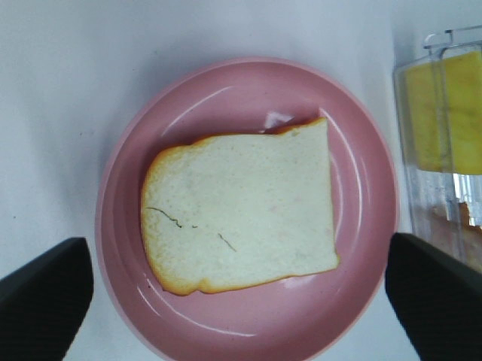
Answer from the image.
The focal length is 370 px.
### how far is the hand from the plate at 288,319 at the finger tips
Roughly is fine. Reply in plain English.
I estimate 0.18 m.

